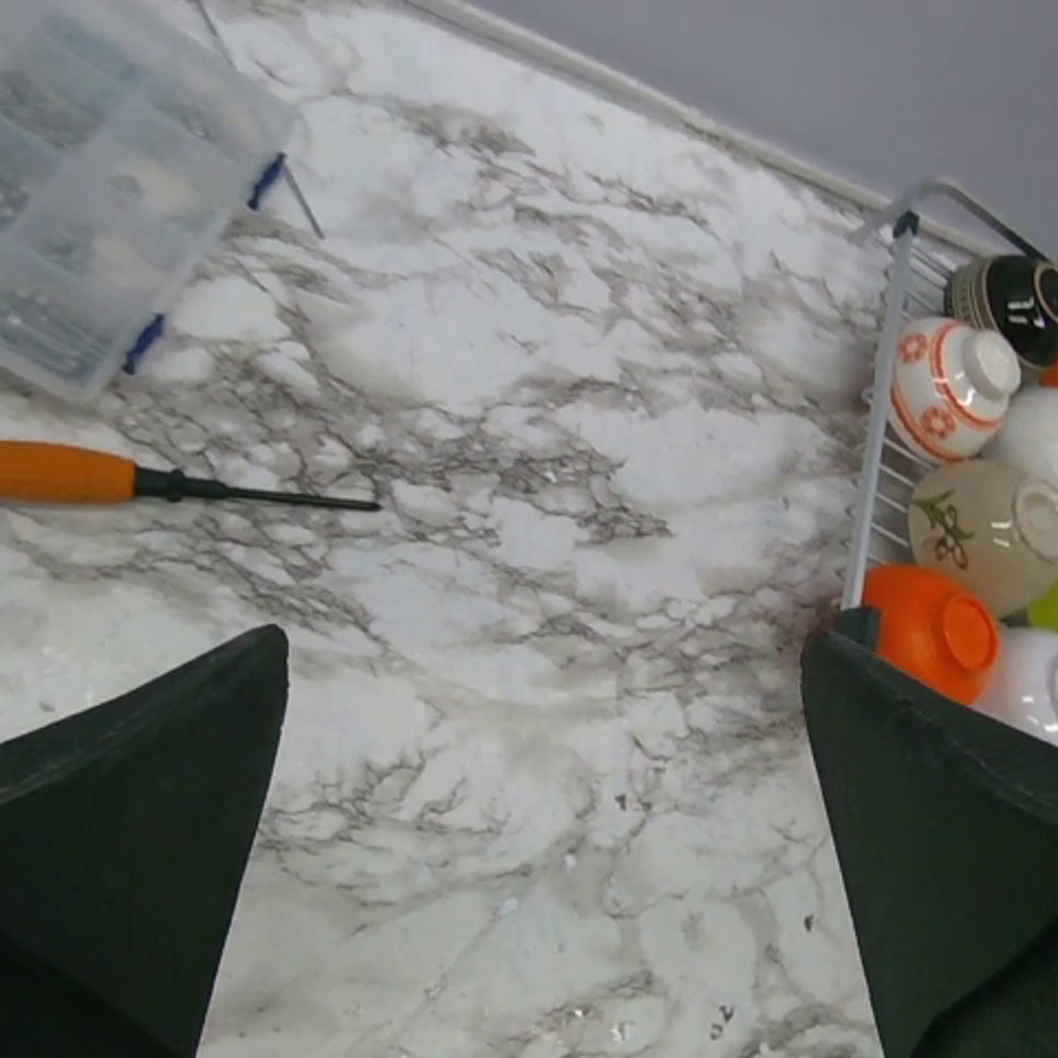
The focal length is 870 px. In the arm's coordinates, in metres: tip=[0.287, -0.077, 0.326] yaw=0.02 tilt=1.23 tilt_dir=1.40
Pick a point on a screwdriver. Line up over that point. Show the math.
Screwdriver: pixel (91, 474)
Where the gripper would land: (263, 758)
Error right in the picture ~ -0.092 m
Error up in the picture ~ 0.120 m
Picture right, in the arm's axes = (cos(yaw), sin(yaw)) = (cos(0.02), sin(0.02)) = (1.000, 0.020)
Picture up, in the arm's axes = (-sin(yaw), cos(yaw)) = (-0.020, 1.000)
Move = error right * picture right + error up * picture up = -0.092 * (1.000, 0.020) + 0.120 * (-0.020, 1.000) = (-0.094, 0.118) m
New position = tip + move = (0.287, -0.077) + (-0.094, 0.118) = (0.193, 0.041) m
Distance to move = sqrt((-0.094)**2 + 0.118**2) = 0.151 m
Lined up to begin with (within 0.02 m)? 0.151 >= 0.02, so no
